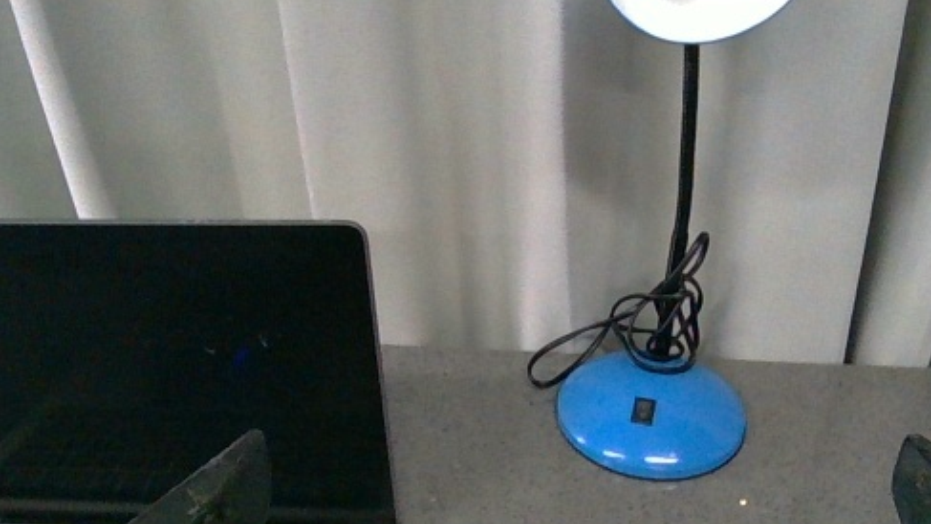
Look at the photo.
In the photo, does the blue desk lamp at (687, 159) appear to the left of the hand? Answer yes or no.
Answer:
No.
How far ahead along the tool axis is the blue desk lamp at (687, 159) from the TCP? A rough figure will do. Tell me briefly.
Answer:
The blue desk lamp at (687, 159): 41 cm.
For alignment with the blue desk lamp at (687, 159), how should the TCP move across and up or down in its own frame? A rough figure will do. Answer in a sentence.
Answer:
Move the gripper 11 cm to the right and 11 cm down.
